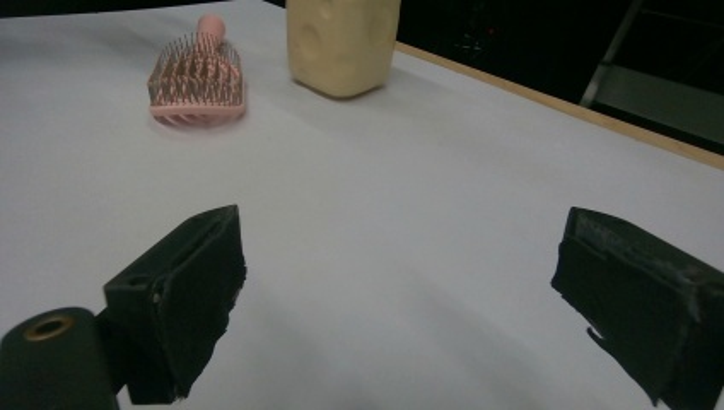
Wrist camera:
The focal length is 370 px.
[INFO] range to the point at <432, 31>: 74.1 in
[INFO] depth separation the point at <286, 134> to the point at <96, 70>: 2.1 in
[INFO] measured depth of the point at <318, 217>: 8.7 in
[INFO] the point at <690, 214> depth estimate: 10.3 in
[INFO] Euclidean distance the point at <405, 274> to the point at <286, 134>: 6.2 in
